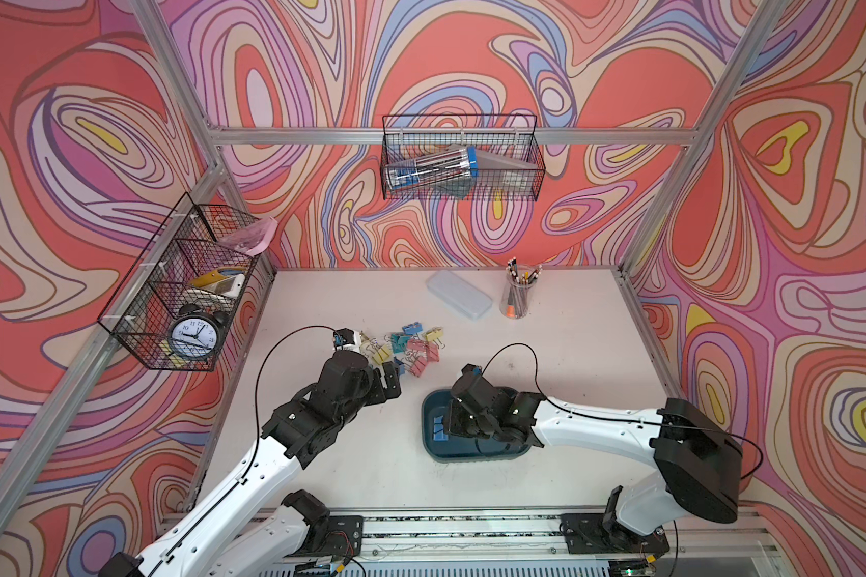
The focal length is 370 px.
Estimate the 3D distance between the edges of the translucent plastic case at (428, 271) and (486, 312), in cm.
23.7
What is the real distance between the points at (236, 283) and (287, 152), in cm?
41.0
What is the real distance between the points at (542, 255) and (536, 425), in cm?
76.4
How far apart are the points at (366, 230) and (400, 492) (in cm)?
73.7
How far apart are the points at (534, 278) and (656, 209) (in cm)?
43.4
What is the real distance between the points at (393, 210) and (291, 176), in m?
0.290
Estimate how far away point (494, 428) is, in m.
0.644
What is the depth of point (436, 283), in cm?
118.2
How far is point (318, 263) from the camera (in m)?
1.245
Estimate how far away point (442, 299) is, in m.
1.137
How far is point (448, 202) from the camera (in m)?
1.085
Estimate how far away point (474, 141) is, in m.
0.904
